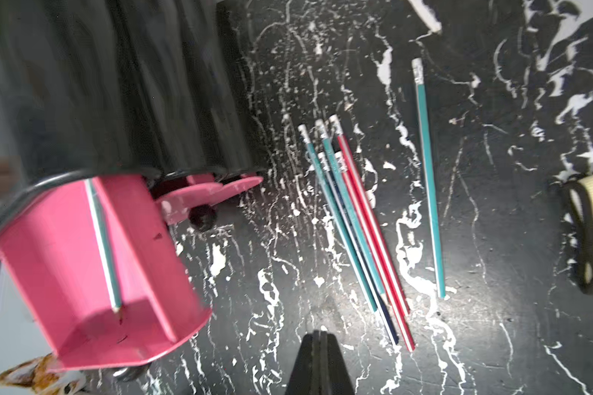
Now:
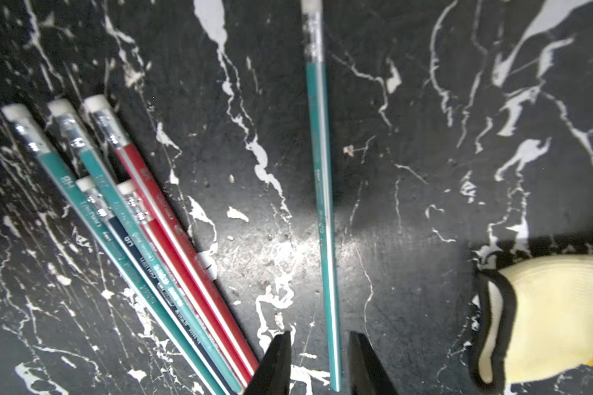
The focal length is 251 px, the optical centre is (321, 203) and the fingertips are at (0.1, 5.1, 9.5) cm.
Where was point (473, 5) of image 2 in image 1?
[515, 38]
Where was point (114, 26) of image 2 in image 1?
[344, 88]
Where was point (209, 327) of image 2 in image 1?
[368, 238]
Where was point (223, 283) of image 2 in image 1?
[378, 211]
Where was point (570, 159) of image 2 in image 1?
out of view
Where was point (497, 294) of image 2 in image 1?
[579, 201]
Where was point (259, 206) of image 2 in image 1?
[401, 160]
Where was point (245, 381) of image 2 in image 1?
[387, 286]
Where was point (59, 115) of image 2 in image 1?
[319, 124]
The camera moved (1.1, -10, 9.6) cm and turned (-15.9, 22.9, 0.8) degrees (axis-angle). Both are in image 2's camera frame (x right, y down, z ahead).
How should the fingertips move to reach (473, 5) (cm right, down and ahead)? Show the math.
Same point in image 1: (515, 38)
Lens distortion: small
Corrected for the turn = (515, 38) rotated by (15.9, -22.9, -0.8) degrees = (409, -35)
Disparity in x = 409 − 473 = -64 px
Pixels from centre = 409 − 321 = 88 px
Depth = (focal length × move right − pixels from centre × move ahead) ÷ disparity = (251 × 1.1 − 88 × 9.6) ÷ (-64) = (276.1 − 844.8) ÷ (-64) = -568.7 ÷ (-64) = 8.9 cm
Right of the camera ≈ 5.4 cm
Down from the camera ≈ -6.6 cm
From the fingertips = (right, down, depth) − fingertips = (5.4, -6.6, 8.9) − (0.1, 5.1, 9.5) = (5.3, -11.7, -0.6) cm
Between the fingers? no
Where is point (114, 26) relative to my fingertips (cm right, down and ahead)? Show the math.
Same point in image 1: (344, 88)
Lens distortion: small
Corrected for the turn = (344, 88) rotated by (15.9, -22.9, -0.8) degrees = (232, -21)
Disparity in x = 232 − 114 = 118 px
Pixels from centre = 232 − 321 = -89 px
Depth = (focal length × move right − pixels from centre × move ahead) ÷ disparity = (251 × 1.1 − (-89) × 9.6) ÷ 118 = (276.1 − (-854.4)) ÷ 118 = 1130.5 ÷ 118 = 9.6 cm
Right of the camera ≈ -7.9 cm
Down from the camera ≈ -6.3 cm
From the fingertips = (right, down, depth) − fingertips = (-7.9, -6.3, 9.6) − (0.1, 5.1, 9.5) = (-8.0, -11.4, 0.1) cm
Between the fingers? no
